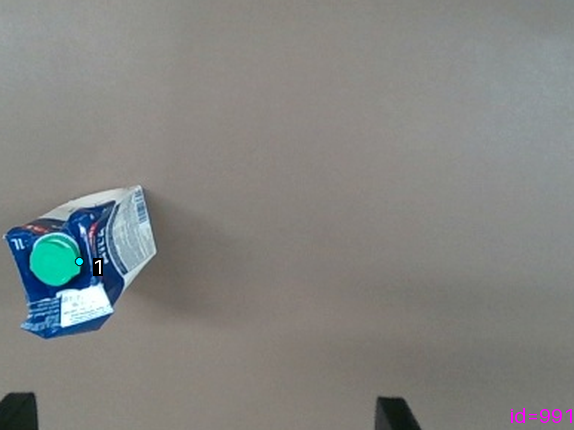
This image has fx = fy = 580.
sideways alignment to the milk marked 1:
left: 99 mm
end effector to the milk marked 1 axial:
215 mm
